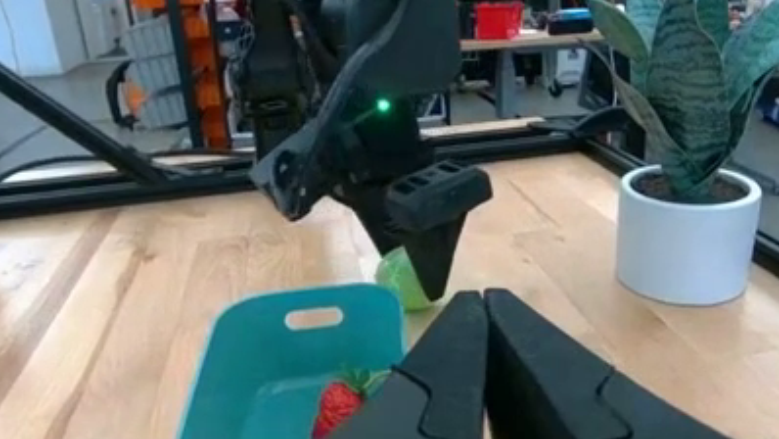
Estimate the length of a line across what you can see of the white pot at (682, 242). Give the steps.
True size: about 9.0 cm
Opposite edges: (617, 233), (753, 240)
Apparent size = sqrt((753 - 617)^2 + (240 - 233)^2) = 136 px
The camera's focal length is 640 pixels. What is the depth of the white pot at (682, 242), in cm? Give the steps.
Depth = focal length * true size / apparent size = 640 * 9.0 / 136 = 42.4 cm
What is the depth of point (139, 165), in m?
0.69
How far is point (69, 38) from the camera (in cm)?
474.8
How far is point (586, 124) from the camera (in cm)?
76.6
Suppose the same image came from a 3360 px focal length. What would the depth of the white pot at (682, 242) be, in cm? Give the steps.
Depth = focal length * true size / apparent size = 3360 * 9.0 / 136 = 222.4 cm
